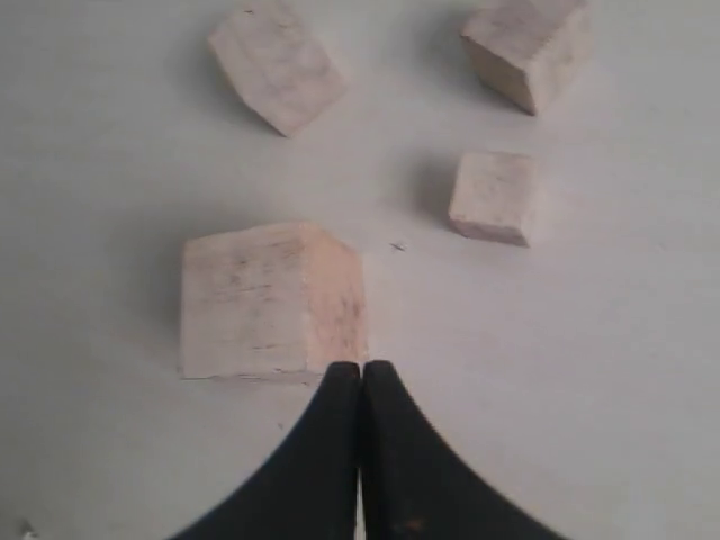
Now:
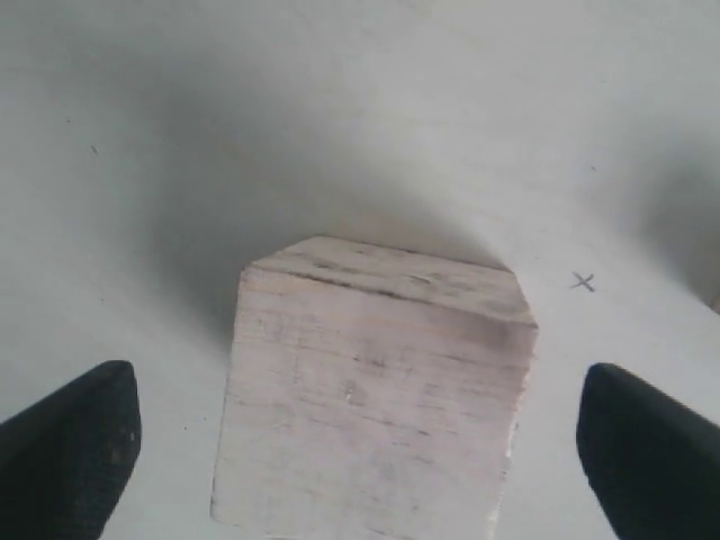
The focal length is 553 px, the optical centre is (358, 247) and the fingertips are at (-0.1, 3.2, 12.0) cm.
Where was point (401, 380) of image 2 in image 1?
[254, 264]
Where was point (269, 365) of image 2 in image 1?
[198, 282]
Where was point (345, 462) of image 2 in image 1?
[237, 317]
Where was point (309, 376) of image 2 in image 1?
[215, 280]
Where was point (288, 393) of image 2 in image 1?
[207, 293]
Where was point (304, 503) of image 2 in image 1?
[221, 348]
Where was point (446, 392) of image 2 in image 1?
[273, 262]
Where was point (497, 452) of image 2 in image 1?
[299, 281]
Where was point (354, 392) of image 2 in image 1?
[235, 280]
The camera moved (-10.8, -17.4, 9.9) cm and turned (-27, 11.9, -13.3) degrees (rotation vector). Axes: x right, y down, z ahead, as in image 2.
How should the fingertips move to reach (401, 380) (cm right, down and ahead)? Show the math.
In image 1: (254, 264)
Lens distortion: small
With the camera's turn undone = (254, 264) rotated by (27, -11.9, 13.3) degrees = (139, -67)
Parallax in y = -67 - 380 = -447 px
Pixels from centre = -67 - 247 = -314 px
Depth = (focal length * move down - pixels from centre * move ahead) / parallax = (553 * (-17.4) - (-314) * 9.9) / (-447) = (-9622.2 - (-3108.6)) / (-447) = -6513.6 / (-447) = 14.6 cm
Right of the camera = (x - centre x) * depth / focal length = (401 - 358) * 14.6 / 553 = 1.1 cm
Down from the camera = (y - centre y) * depth / focal length = (380 - 247) * 14.6 / 553 = 3.5 cm
From the fingertips = (right, down, depth) - fingertips = (1.1, 3.5, 14.6) - (-0.1, 3.2, 12.0) = (1.2, 0.3, 2.6) cm
Between the fingers? no
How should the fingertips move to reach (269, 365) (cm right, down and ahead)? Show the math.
In image 1: (198, 282)
Lens distortion: small
With the camera's turn undone = (198, 282) rotated by (27, -11.9, 13.3) degrees = (66, -65)
Parallax in y = -65 - 365 = -430 px
Pixels from centre = -65 - 247 = -312 px
Depth = (focal length * move down - pixels from centre * move ahead) / parallax = (553 * (-17.4) - (-312) * 9.9) / (-430) = (-9622.2 - (-3088.8)) / (-430) = -6533.4 / (-430) = 15.2 cm
Right of the camera = (x - centre x) * depth / focal length = (269 - 358) * 15.2 / 553 = -2.4 cm
Down from the camera = (y - centre y) * depth / focal length = (365 - 247) * 15.2 / 553 = 3.2 cm
From the fingertips = (right, down, depth) - fingertips = (-2.4, 3.2, 15.2) - (-0.1, 3.2, 12.0) = (-2.3, 0.0, 3.2) cm
Between the fingers? no
